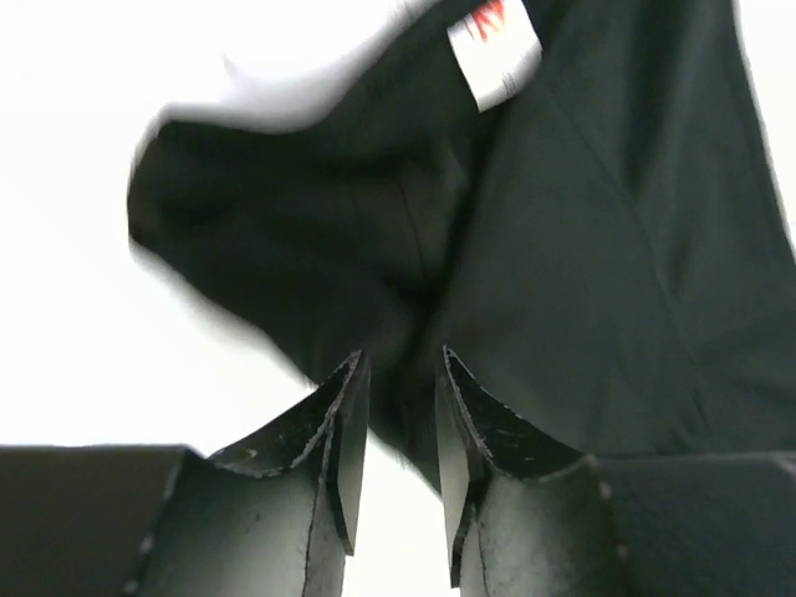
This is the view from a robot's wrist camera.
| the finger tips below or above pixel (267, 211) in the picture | below |
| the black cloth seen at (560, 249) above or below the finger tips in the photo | above |
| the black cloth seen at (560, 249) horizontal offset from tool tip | 6.7cm to the right |
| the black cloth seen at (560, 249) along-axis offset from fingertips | 6.7cm |
